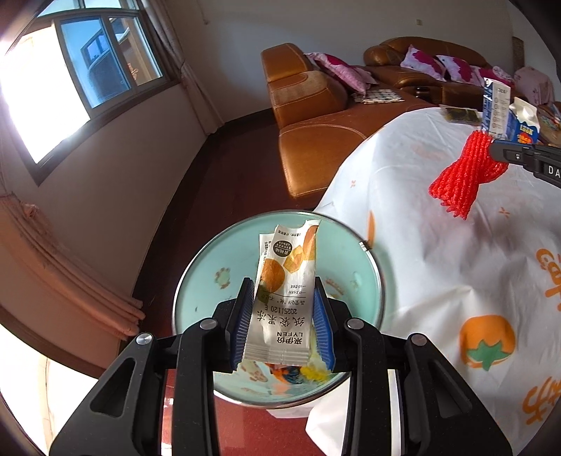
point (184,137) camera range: 1773mm
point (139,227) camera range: 1100mm
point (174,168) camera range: 1575mm
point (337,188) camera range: 515mm
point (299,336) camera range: 108mm
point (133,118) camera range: 1089mm
